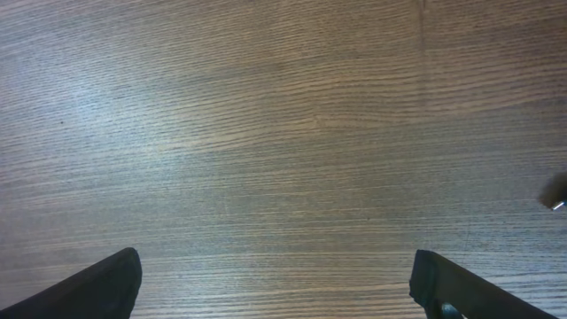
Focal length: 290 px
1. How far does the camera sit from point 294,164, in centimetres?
Roughly 21.6 cm
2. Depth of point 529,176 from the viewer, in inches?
Roughly 7.7 in
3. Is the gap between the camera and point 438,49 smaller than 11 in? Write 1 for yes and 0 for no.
1
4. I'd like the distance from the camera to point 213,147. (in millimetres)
Roughly 223 mm
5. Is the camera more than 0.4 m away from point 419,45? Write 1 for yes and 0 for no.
0
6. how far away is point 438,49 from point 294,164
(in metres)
Roughly 0.127 m
